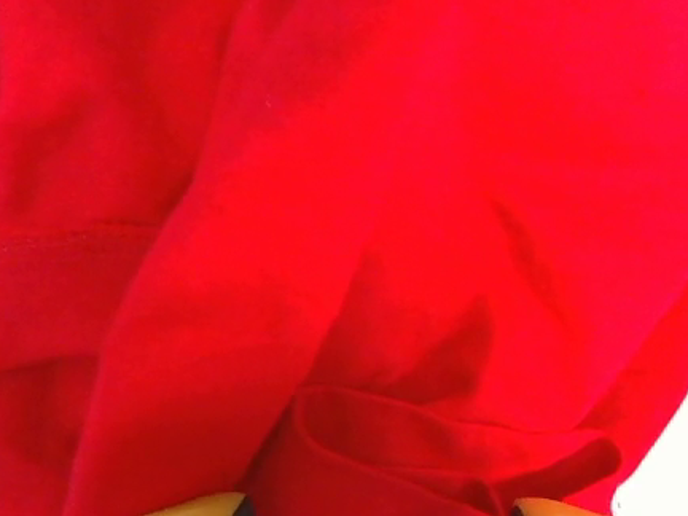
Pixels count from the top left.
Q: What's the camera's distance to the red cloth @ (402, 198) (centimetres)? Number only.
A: 12.2
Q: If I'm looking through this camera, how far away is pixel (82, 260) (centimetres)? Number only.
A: 12.0
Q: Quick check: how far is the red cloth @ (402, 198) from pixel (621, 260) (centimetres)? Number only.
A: 4.6
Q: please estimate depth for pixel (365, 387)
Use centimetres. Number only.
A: 12.5
